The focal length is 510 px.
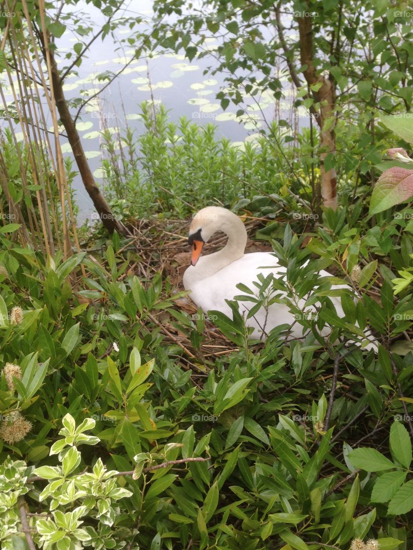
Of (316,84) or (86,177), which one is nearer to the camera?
(316,84)

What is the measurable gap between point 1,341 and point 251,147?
91.4 inches

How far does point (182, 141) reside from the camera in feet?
11.9

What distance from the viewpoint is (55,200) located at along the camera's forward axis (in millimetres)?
2618

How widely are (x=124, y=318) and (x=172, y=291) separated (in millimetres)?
631

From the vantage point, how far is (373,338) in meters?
1.27

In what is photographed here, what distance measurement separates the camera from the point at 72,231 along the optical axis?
2.13 metres

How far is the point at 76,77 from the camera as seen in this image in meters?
4.97

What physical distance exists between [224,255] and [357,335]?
0.78m

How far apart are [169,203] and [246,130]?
143 cm

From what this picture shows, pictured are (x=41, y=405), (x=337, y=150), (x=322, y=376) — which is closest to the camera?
(x=41, y=405)

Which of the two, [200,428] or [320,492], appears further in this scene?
[200,428]

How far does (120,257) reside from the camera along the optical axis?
2.31 m

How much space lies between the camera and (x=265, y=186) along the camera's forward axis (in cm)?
276

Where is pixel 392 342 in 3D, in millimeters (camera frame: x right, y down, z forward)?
(469, 170, 1298)

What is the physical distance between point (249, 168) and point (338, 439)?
208 cm

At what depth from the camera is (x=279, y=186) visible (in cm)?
269

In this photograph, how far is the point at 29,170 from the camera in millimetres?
2202

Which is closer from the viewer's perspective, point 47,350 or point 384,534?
point 384,534

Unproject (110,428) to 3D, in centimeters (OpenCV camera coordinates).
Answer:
(-18, 28, 94)

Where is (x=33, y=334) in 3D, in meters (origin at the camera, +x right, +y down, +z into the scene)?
(-0.37, 0.13, 1.08)

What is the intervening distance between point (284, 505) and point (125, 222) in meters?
2.02

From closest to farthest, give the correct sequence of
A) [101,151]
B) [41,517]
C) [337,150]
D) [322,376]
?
[41,517] → [322,376] → [337,150] → [101,151]
